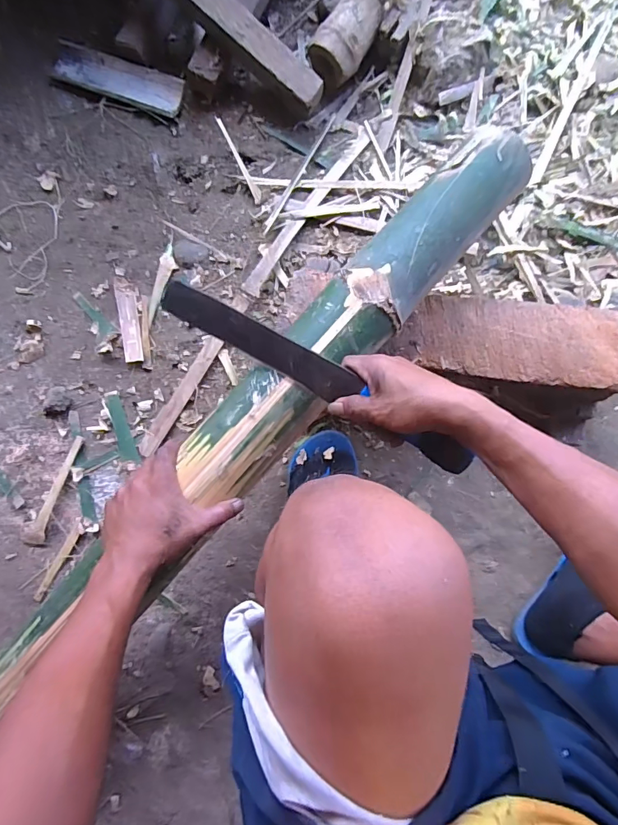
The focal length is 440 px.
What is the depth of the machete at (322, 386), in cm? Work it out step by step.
Opposite edges: (165, 288), (471, 462)
Actual size ≈ 36.3 cm
Size in the image = sqrt((471 - 165)^2 + (462 - 288)^2) = 352 px
Distance from the camera = focal length * actual size / size in the image = 440 * 36.3 / 352 = 45.4 cm
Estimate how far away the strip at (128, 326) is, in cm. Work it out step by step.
Opposite edges: (124, 280), (133, 363)
Actual size ≈ 13.3 cm
Size in the image = sqrt((133 - 124)^2 + (363 - 280)^2) = 83 px
Distance from the camera = focal length * actual size / size in the image = 440 * 13.3 / 83 = 70.5 cm
